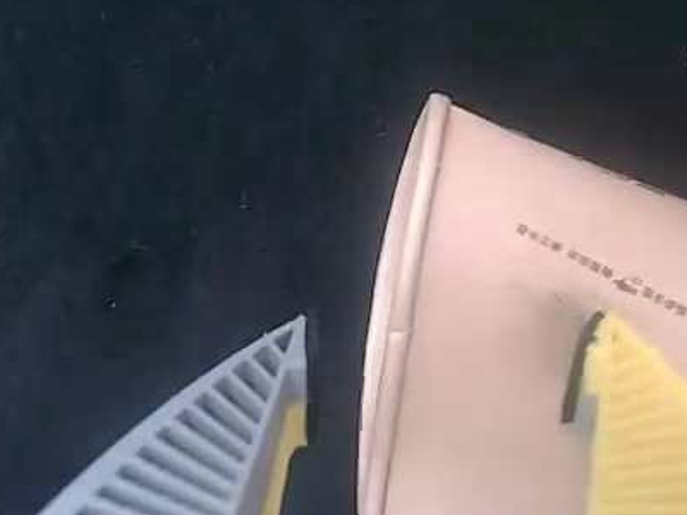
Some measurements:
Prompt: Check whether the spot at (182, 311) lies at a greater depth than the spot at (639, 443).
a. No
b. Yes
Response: b

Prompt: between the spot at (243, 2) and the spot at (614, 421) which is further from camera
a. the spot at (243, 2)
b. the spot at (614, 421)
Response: a

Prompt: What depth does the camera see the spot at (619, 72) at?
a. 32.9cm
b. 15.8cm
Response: b

